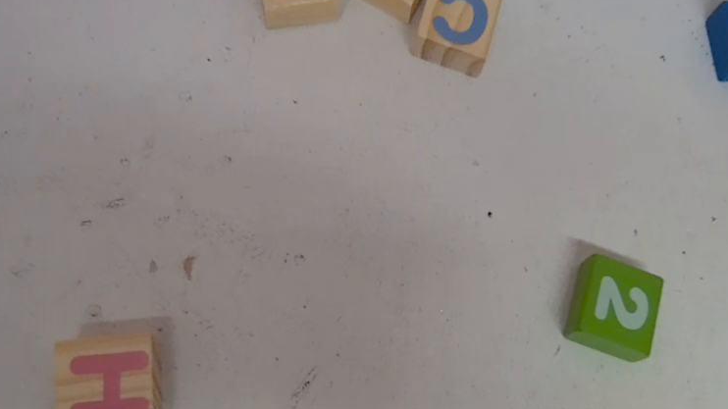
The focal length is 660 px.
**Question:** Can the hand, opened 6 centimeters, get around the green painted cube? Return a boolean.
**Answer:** True

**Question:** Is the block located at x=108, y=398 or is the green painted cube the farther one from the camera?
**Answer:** The green painted cube.

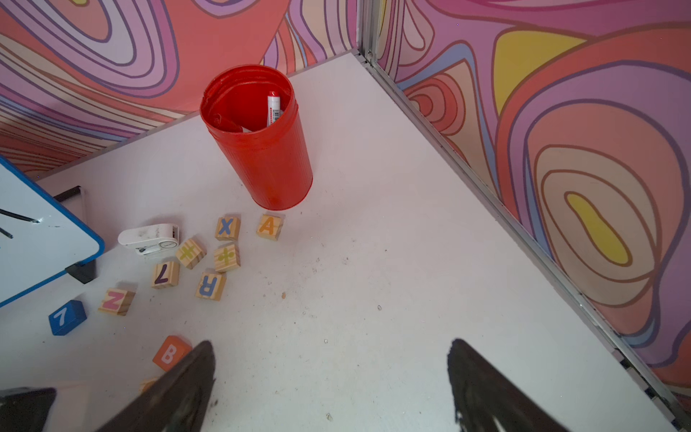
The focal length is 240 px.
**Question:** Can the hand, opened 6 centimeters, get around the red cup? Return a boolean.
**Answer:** False

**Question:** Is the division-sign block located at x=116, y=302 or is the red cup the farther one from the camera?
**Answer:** The division-sign block.

